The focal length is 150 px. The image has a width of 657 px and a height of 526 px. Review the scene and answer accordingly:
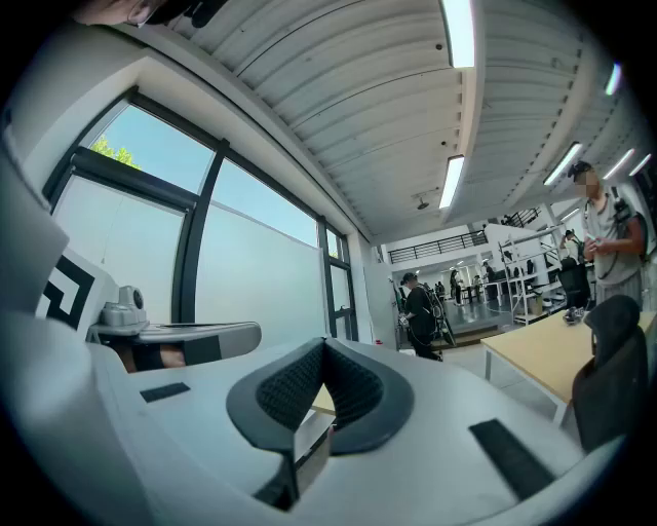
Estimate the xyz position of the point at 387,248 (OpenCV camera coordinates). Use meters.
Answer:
(3.287, -0.722, 7.849)

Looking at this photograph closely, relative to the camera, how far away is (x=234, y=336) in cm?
10.6

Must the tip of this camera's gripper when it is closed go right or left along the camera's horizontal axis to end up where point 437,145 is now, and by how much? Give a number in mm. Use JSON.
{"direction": "right", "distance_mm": 1371}

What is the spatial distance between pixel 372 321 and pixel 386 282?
733mm

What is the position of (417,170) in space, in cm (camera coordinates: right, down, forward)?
(129.8, -129.5, 181.3)

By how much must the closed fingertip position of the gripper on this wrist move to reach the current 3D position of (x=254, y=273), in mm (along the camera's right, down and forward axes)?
(-587, 47, 1119)

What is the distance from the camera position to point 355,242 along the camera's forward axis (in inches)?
119.31

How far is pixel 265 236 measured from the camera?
1407 mm

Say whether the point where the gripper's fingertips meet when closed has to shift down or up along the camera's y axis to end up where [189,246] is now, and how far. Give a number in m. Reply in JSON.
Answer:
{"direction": "up", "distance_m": 0.153}

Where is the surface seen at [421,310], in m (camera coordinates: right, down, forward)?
(1.296, 0.661, 1.847)

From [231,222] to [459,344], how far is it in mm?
3954

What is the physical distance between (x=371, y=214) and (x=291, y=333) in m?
2.608

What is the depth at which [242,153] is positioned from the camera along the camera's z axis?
3.911 feet

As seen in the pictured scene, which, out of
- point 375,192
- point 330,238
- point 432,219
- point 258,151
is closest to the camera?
point 258,151

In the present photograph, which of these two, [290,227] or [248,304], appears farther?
[290,227]

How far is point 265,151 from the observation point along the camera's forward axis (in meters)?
1.217

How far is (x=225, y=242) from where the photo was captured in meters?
1.047

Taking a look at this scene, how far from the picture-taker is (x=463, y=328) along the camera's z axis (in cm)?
253.5

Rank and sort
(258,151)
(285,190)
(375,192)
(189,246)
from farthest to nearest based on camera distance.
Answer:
1. (375,192)
2. (285,190)
3. (258,151)
4. (189,246)

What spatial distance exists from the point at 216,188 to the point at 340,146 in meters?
1.333

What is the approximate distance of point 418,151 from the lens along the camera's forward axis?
1.501 m

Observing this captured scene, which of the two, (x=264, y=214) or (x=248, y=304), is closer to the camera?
(x=248, y=304)

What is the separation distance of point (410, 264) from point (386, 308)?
565.9 cm

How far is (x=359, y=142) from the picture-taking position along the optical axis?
1.435 metres

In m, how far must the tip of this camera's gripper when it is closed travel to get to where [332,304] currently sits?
2.035

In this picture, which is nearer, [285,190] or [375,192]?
[285,190]

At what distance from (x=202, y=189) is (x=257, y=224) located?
552mm
